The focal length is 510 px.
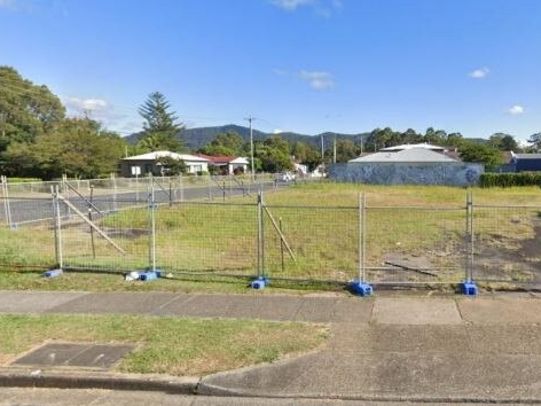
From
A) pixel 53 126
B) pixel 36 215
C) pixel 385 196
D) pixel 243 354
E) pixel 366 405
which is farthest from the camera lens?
pixel 53 126

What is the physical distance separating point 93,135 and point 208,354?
52.9 metres

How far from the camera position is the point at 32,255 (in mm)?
11238

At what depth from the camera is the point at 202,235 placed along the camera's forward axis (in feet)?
47.9

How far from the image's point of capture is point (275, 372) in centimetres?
525

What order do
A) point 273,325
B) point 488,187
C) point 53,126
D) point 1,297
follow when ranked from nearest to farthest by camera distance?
point 273,325
point 1,297
point 488,187
point 53,126

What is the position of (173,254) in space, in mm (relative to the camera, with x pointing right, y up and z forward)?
(-2277, -1200, 11805)

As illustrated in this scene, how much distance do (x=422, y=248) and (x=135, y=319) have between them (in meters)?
9.04

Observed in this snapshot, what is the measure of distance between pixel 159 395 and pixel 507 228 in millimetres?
15565

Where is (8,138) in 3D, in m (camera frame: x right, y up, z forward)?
(-29.47, 7.29, 55.40)

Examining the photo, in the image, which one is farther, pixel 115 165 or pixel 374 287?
pixel 115 165

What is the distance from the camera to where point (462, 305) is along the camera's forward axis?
25.2 feet

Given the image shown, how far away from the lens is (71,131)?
178 feet

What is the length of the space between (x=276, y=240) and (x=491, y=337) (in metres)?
8.43

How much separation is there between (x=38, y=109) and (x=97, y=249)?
199 ft

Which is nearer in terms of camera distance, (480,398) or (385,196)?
(480,398)

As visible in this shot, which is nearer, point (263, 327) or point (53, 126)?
point (263, 327)

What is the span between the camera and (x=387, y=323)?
6800mm

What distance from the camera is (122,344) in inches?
234

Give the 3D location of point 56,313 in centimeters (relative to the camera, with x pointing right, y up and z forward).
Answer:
(-316, -164, 733)

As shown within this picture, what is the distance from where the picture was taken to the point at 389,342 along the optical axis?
6085mm

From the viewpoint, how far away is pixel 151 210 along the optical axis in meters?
10.0

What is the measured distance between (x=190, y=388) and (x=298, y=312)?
2727 millimetres
